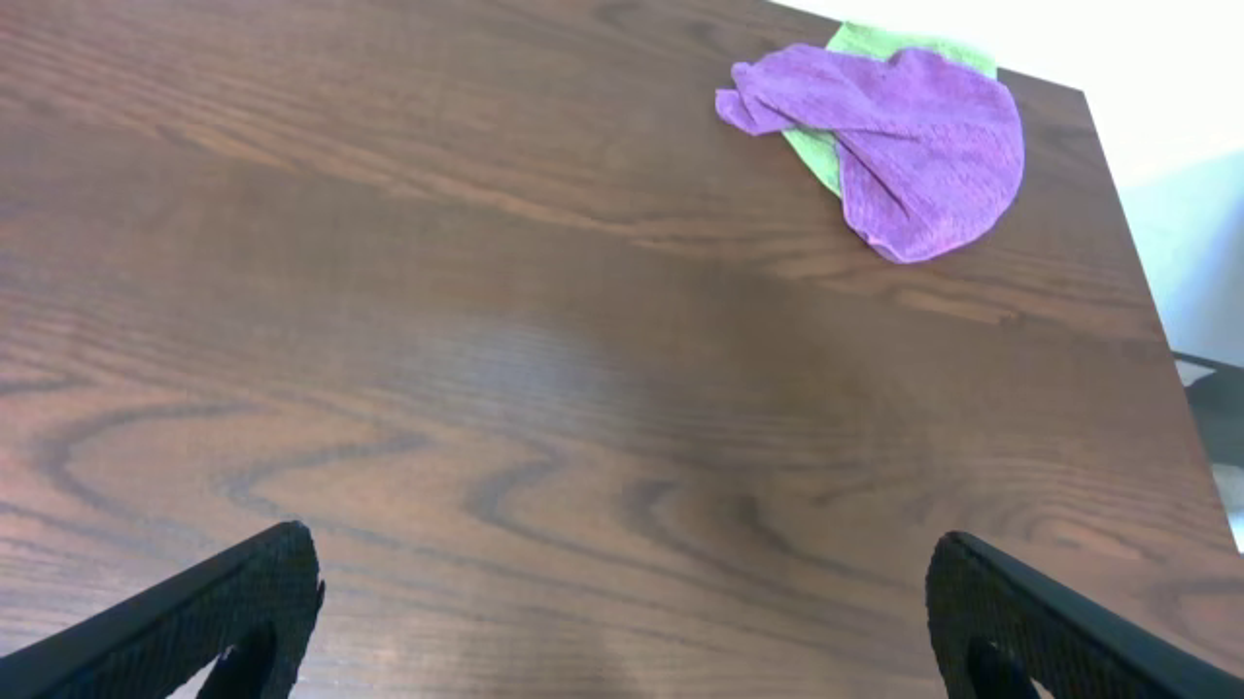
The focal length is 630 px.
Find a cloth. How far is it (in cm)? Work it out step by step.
Position in the image: (922, 119)
Edge pixels: (796, 44), (996, 217)
Size in the image = sqrt((996 - 796)^2 + (217 - 44)^2) = 264 px
Real size ≈ 23.8 cm
Depth = focal length * real size / size in the image = 630 * 23.8 / 264 = 56.8 cm
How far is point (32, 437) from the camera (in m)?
0.34
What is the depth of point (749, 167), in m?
0.55
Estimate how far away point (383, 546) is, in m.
0.36
